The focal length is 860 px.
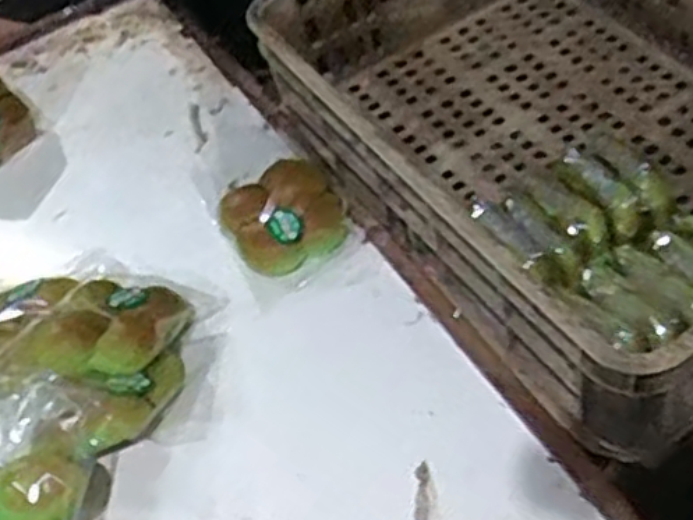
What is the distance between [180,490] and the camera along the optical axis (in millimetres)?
707

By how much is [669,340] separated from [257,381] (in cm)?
35.9

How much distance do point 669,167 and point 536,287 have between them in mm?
312

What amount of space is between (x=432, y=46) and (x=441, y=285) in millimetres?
372

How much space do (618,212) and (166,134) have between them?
509 mm

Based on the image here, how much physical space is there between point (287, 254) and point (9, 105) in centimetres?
40.0

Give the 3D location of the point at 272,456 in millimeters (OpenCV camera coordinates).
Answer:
(-60, 164, 722)

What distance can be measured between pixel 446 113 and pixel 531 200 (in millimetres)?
277

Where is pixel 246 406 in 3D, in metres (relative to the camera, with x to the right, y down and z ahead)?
(-0.085, 0.127, 0.755)

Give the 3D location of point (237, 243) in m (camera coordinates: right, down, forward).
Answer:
(-0.100, -0.014, 0.842)

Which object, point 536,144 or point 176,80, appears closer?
point 536,144

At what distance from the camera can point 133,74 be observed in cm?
105.9

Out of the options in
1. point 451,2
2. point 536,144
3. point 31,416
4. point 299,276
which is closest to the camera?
point 31,416

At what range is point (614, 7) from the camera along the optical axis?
983 mm

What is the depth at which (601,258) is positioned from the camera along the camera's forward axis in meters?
0.677

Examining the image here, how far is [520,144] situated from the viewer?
92.4cm

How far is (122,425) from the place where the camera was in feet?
2.367

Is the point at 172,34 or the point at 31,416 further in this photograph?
the point at 172,34

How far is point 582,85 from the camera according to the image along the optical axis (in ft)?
3.127

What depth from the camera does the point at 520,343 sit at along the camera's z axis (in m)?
0.740

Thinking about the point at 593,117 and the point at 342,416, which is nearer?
the point at 342,416

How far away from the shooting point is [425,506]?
657 millimetres

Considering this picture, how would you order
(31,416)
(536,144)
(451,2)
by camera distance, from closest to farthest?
1. (31,416)
2. (536,144)
3. (451,2)
